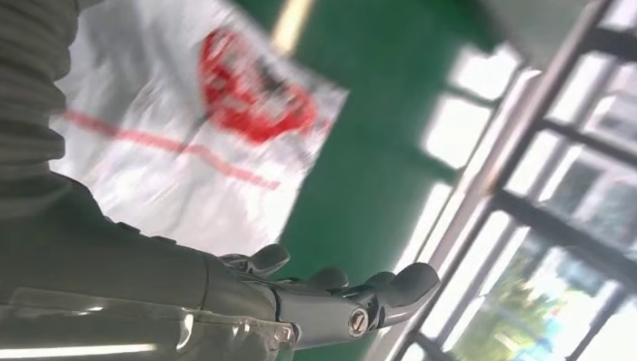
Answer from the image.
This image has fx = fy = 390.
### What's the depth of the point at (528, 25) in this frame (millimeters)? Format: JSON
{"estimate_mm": 519}

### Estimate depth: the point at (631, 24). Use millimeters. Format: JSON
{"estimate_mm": 2625}

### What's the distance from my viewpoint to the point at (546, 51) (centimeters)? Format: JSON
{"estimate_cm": 60.9}

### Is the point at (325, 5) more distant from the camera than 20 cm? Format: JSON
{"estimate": true}

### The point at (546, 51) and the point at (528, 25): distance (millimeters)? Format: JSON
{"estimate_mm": 119}

